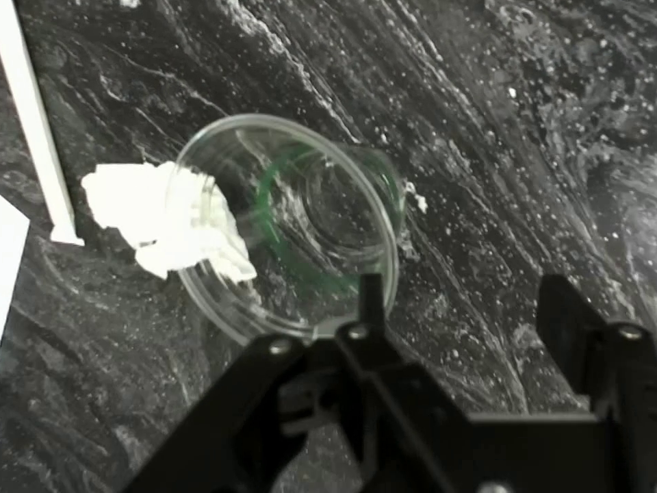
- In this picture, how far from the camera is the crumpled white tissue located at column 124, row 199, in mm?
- Around 294 millimeters
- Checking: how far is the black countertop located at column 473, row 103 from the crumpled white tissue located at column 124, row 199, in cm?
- Around 19.9 centimeters
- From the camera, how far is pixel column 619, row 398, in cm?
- Around 8.8 centimeters
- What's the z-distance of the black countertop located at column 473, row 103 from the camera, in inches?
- Around 8.0 inches
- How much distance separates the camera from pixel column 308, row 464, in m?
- Around 0.347 meters
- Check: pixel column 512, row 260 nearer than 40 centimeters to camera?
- Yes
